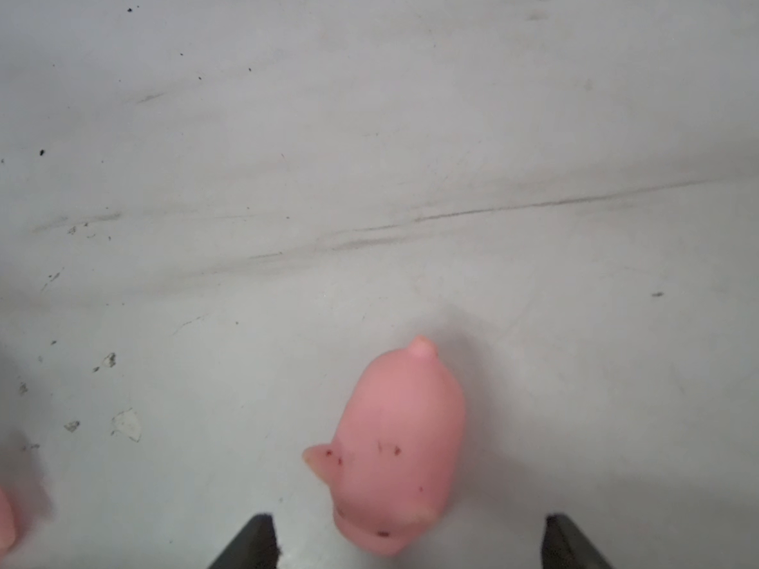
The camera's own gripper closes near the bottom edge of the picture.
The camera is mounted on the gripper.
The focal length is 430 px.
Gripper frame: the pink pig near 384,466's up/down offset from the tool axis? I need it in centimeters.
1.4 centimeters up
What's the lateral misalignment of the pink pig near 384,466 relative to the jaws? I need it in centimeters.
0.6 centimeters to the left
